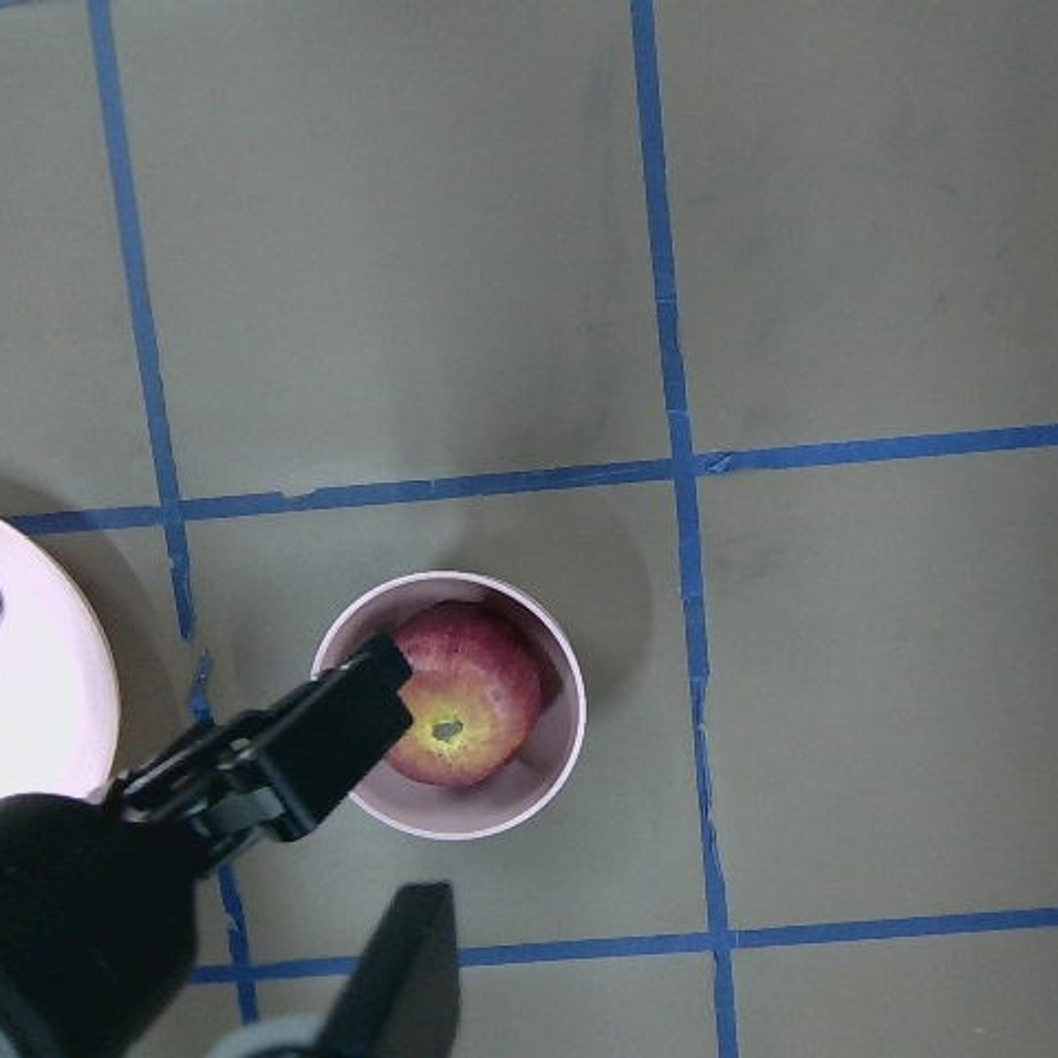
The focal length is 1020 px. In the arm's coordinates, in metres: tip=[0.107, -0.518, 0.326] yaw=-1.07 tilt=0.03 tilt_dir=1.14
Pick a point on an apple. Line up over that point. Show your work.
Apple: pixel (472, 695)
Spot straight below the gripper: (728, 598)
Gap right in the image: about -0.108 m
Gap up in the image: about -0.030 m
Image right, in the arm's axes = (cos(yaw), sin(yaw)) = (cos(-1.07), sin(-1.07)) = (0.480, -0.877)
Image up, in the arm's axes = (-sin(yaw), cos(yaw)) = (0.877, 0.480)
Move = gap right * image right + gap up * image up = -0.108 * (0.480, -0.877) + (-0.030) * (0.877, 0.480) = (-0.078, 0.080) m
Goal = tip + move = (0.107, -0.518) + (-0.078, 0.080) = (0.029, -0.438) m
Length of the move = sqrt((-0.078)^2 + 0.080^2) = 0.112 m
Lined up already (within 0.02 m)? 0.112 >= 0.02, so no
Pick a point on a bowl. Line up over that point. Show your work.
Bowl: pixel (424, 810)
Spot straight below the gripper: (728, 598)
Gap right in the image: about -0.137 m
Gap up in the image: about -0.088 m
Image right, in the arm's axes = (cos(yaw), sin(yaw)) = (cos(-1.07), sin(-1.07)) = (0.480, -0.877)
Image up, in the arm's axes = (-sin(yaw), cos(yaw)) = (0.877, 0.480)
Move = gap right * image right + gap up * image up = -0.137 * (0.480, -0.877) + (-0.088) * (0.877, 0.480) = (-0.143, 0.078) m
Goal = tip + move = (0.107, -0.518) + (-0.143, 0.078) = (-0.036, -0.440) m
Length of the move = sqrt((-0.143)^2 + 0.078^2) = 0.163 m
Lined up already (within 0.02 m)? 0.163 >= 0.02, so no
